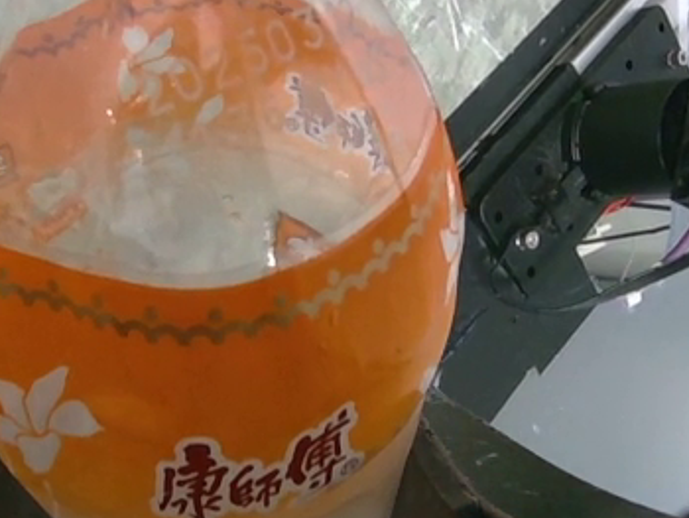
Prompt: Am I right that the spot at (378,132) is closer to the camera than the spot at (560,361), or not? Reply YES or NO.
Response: YES

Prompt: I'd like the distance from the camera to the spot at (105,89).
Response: about 6.3 cm

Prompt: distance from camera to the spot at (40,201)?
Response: about 6.2 cm

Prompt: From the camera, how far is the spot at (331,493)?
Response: about 7.8 cm

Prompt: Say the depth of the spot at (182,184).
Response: about 6.1 cm

